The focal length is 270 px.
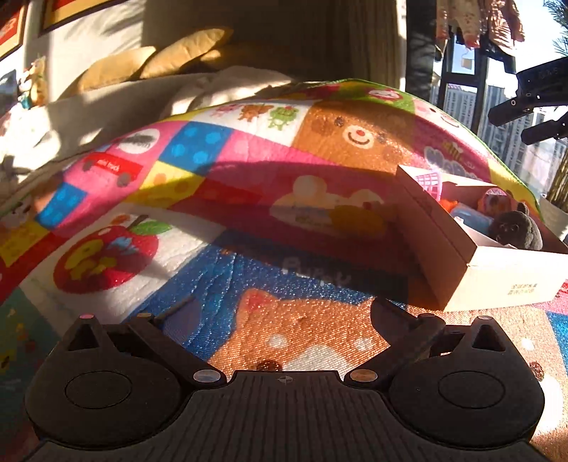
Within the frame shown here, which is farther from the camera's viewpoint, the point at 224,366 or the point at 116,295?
the point at 116,295

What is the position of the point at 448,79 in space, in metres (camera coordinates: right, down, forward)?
(1.921, -1.810, 2.274)

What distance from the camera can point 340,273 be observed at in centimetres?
23.5

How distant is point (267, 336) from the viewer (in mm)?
172

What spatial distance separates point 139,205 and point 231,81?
0.603 metres

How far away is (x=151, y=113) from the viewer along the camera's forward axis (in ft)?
2.741

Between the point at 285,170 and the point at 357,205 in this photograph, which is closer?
the point at 357,205

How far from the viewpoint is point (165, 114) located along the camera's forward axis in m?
0.724

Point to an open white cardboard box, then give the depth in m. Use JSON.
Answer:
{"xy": [497, 277], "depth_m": 0.172}

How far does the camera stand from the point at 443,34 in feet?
3.275

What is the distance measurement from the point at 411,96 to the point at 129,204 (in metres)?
0.644

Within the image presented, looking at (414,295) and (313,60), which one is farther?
(313,60)

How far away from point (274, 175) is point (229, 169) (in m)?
0.069

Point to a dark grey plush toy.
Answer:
(515, 227)

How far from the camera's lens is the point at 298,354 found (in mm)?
160

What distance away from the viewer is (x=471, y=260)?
165mm

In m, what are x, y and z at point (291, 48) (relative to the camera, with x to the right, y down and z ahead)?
(0.029, -0.817, 0.961)

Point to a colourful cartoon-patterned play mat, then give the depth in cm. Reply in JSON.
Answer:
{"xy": [220, 199], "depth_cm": 34.5}

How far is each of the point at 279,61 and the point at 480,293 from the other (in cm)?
101.7

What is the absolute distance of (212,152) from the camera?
392mm

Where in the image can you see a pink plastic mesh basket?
[431,181]
